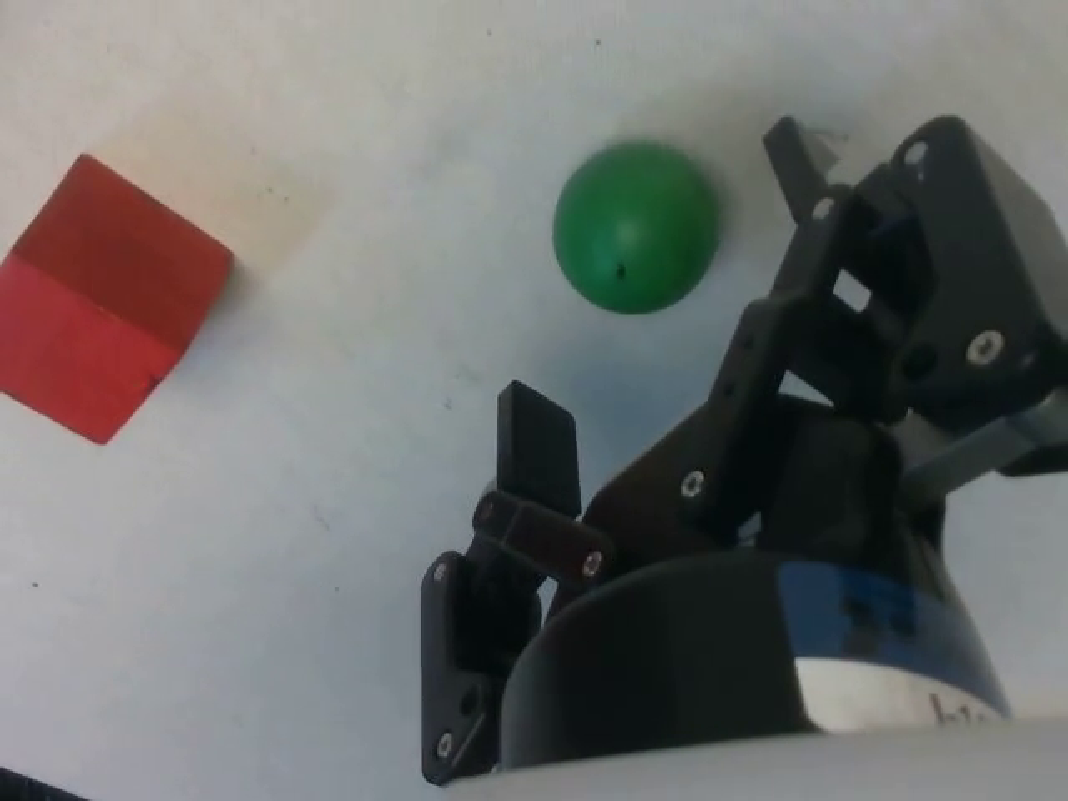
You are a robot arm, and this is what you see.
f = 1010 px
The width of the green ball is 4cm.
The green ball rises 4cm from the tabletop.
